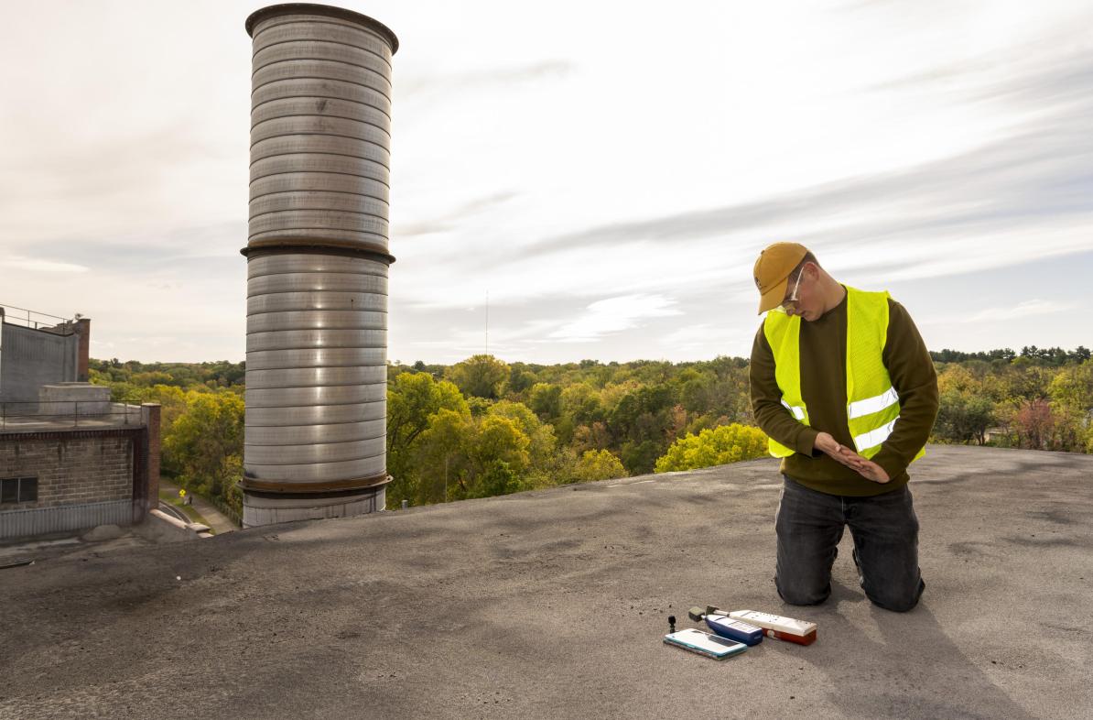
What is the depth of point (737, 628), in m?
3.822
